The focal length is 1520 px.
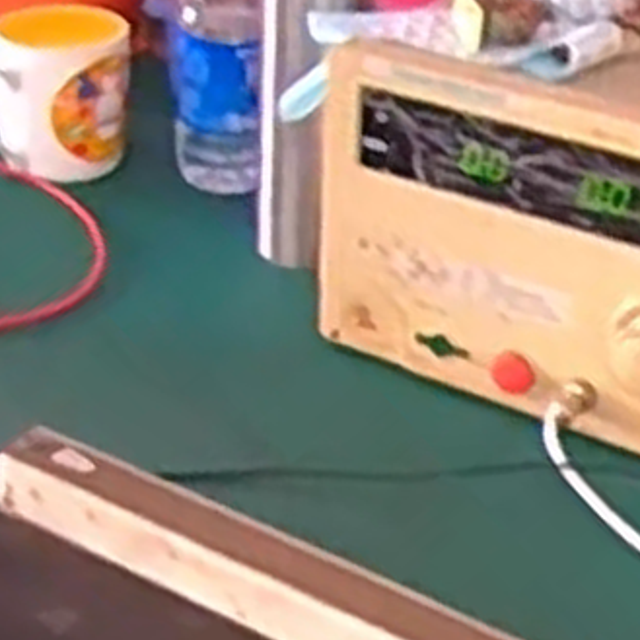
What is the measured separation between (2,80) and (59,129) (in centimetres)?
5.0

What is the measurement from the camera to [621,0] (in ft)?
2.376

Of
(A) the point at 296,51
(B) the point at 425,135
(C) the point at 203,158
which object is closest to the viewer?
(B) the point at 425,135

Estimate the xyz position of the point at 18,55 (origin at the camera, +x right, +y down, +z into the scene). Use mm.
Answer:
(-173, -151, 866)

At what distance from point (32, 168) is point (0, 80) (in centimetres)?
7.4

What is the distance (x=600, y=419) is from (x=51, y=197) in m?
0.387

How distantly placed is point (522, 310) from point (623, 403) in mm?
63

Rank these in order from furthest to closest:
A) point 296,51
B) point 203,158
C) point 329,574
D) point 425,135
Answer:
point 203,158
point 296,51
point 425,135
point 329,574

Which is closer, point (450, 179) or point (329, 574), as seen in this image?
point (329, 574)

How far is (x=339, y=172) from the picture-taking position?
29.15 inches

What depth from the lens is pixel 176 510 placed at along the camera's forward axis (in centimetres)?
61.6

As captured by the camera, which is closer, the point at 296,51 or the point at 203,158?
the point at 296,51

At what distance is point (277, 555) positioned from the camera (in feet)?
1.946

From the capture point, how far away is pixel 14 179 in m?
0.937

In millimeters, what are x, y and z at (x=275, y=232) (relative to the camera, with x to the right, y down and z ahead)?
(-25, -49, 854)

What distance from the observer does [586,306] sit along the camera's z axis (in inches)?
27.04

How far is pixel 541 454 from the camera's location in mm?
688

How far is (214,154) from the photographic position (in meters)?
0.934

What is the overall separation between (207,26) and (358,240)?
0.746 feet

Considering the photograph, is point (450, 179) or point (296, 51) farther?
point (296, 51)

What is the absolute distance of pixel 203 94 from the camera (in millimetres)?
903

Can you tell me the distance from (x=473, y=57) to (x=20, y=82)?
0.303m

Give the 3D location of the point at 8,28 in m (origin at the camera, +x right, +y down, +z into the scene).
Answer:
(-0.182, -0.170, 0.881)
